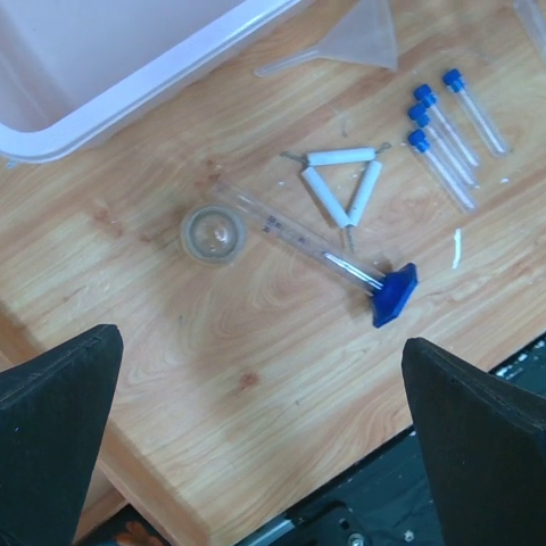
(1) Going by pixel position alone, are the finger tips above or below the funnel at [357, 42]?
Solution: below
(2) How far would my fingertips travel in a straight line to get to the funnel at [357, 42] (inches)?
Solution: roughly 12.0 in
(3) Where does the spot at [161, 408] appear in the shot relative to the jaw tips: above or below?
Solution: below
